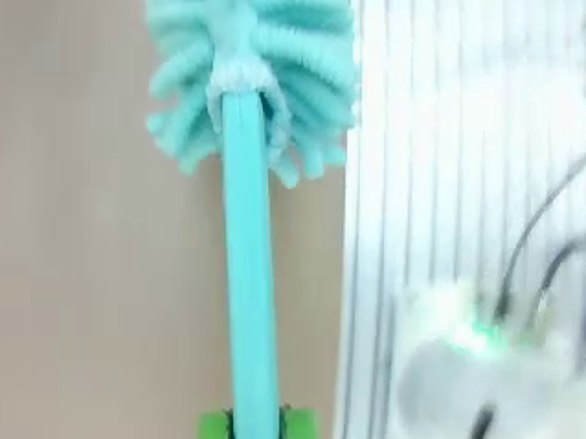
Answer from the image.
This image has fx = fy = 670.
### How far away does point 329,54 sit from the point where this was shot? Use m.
about 0.161 m

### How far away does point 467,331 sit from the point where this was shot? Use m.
about 0.702 m

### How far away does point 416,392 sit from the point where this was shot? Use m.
about 0.704 m

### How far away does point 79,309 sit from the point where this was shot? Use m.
about 0.545 m

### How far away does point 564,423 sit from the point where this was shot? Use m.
about 0.474 m

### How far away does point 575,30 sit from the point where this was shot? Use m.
about 0.770 m

